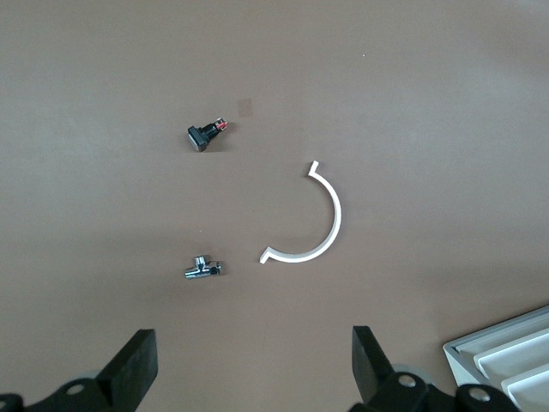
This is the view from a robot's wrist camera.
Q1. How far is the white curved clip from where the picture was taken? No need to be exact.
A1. approx. 22 in

